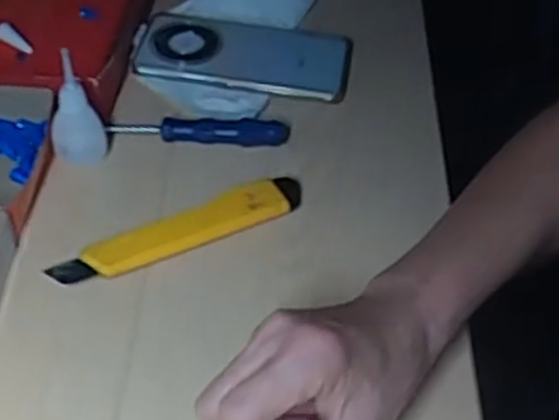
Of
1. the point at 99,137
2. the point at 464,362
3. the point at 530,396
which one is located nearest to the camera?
the point at 464,362

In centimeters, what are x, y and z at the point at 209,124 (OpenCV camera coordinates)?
(-5.0, -6.1, 56.6)

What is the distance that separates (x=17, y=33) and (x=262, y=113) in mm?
211

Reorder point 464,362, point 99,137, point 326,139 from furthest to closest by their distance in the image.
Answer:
point 326,139
point 99,137
point 464,362

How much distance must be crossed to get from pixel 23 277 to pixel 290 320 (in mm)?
183

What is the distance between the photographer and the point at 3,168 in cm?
53.3

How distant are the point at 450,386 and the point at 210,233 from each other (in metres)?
0.169

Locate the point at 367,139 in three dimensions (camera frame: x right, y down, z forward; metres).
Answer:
(0.067, -0.053, 0.613)

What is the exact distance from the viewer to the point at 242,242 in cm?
50.5

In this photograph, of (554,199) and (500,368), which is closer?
(554,199)

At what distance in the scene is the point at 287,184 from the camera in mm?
542

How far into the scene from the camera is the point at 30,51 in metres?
0.626

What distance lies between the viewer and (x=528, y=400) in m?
0.762

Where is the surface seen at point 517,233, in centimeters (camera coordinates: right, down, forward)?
(13.3, 1.3, 46.2)

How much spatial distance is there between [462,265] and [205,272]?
0.494ft

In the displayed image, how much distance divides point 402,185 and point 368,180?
0.025 m

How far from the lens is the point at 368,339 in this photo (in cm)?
38.6

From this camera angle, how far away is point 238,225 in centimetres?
51.1

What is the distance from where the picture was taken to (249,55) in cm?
62.8

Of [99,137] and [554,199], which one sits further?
[99,137]

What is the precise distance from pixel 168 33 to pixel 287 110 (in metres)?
0.119

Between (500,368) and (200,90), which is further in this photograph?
(500,368)

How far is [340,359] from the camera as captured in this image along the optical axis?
14.55 inches
